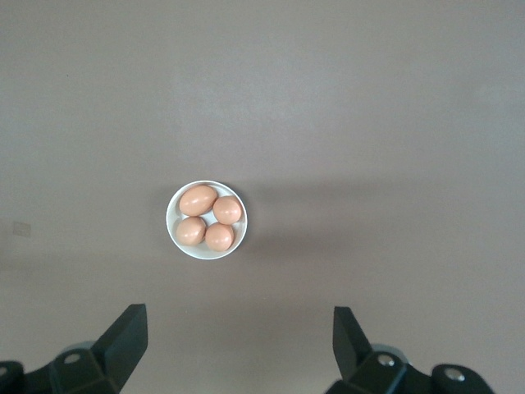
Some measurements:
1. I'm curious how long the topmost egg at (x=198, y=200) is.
about 2.2 in
